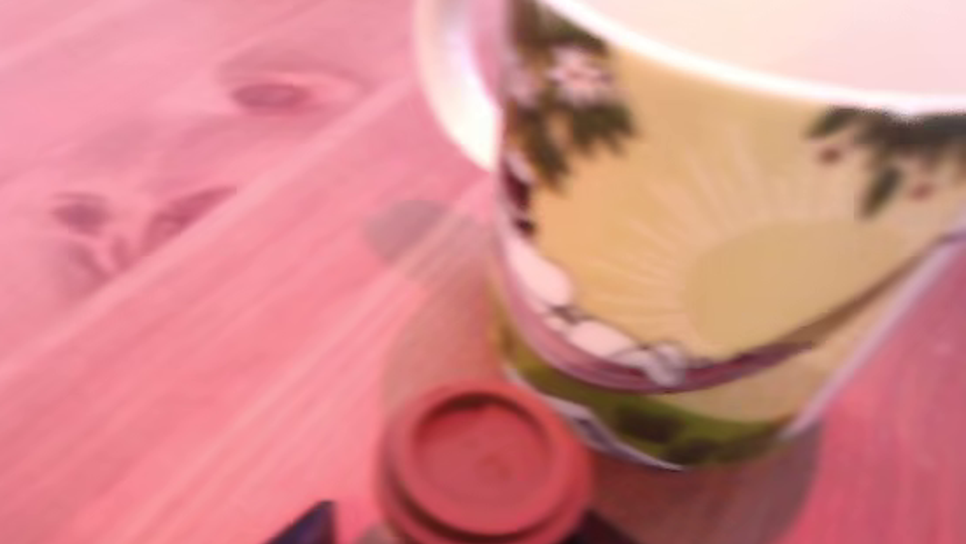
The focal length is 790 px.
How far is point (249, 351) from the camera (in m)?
0.164
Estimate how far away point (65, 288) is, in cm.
17.4
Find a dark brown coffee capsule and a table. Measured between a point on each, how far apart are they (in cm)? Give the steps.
Dark brown coffee capsule: at (483, 474), depth ≈ 11.5 cm
Table: at (109, 360), depth ≈ 16.1 cm
Gap across the image ≈ 7.3 cm
Depth gap = 16.1 - 11.5 = 4.6 cm
Total distance = sqrt(gap across the image^2 + depth gap^2) = sqrt(7.3^2 + 4.6^2) = 8.6 cm
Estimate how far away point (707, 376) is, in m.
0.125
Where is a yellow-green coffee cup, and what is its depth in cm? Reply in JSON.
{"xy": [686, 271], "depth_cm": 11.0}
